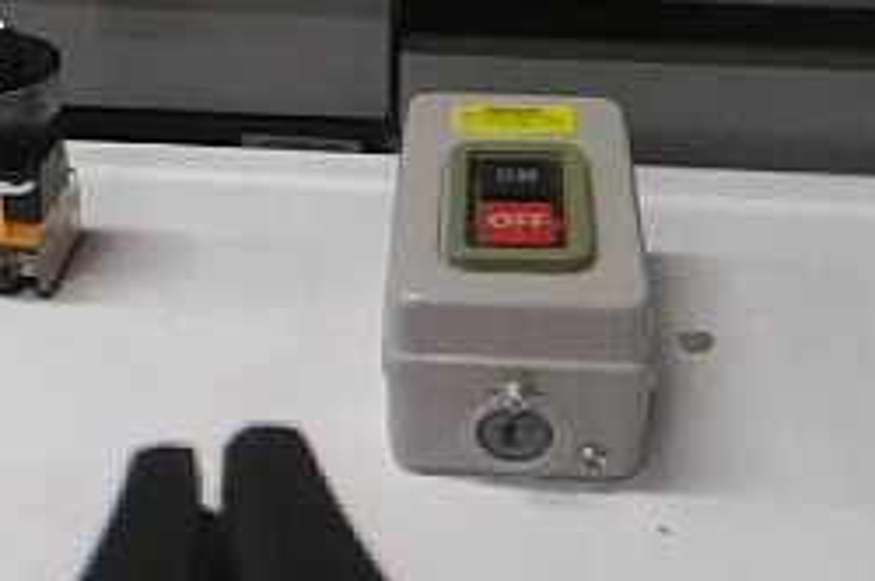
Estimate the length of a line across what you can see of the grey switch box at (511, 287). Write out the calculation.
Actual span ≈ 5.6 cm
Edges: (386, 287), (649, 287)
Apparent span = 649 − 386 = 263 px
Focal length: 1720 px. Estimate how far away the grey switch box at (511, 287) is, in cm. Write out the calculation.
Depth = focal length × actual span / apparent span = 1720 × 5.6 / 263 = 36.6 cm
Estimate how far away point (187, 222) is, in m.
0.503
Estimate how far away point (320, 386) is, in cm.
43.0
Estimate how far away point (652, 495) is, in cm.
38.7
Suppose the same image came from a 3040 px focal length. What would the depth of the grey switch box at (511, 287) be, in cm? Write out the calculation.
Depth = focal length × actual span / apparent span = 3040 × 5.6 / 263 = 64.7 cm
